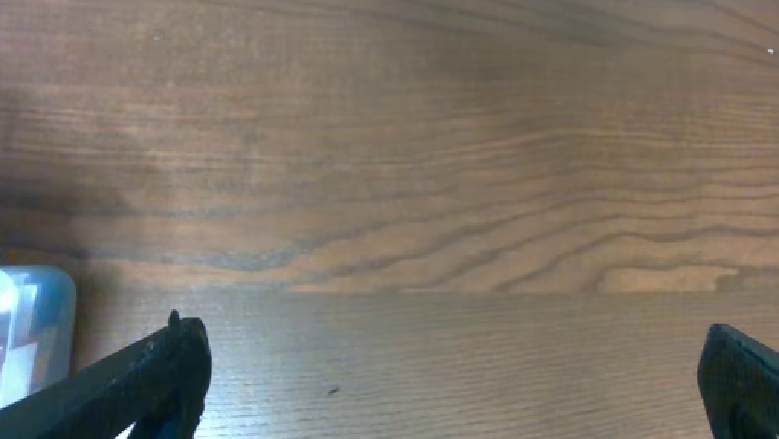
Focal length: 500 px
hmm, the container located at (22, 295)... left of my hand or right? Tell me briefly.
Left, that's it.
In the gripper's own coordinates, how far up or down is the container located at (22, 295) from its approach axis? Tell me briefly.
Shift 8.2 centimetres down.
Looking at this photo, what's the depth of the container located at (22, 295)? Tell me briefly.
Estimated at 24.3 centimetres.
